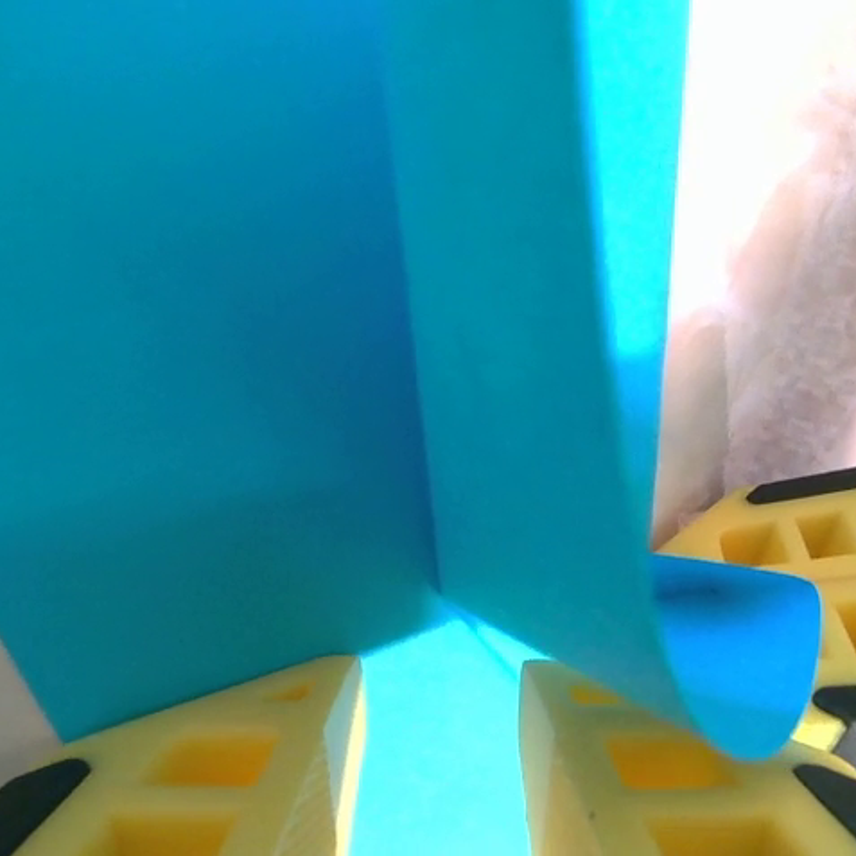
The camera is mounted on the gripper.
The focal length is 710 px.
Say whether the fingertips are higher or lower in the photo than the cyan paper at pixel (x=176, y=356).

lower

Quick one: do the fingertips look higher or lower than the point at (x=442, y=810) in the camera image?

higher

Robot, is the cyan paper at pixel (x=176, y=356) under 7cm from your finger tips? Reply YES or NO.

YES

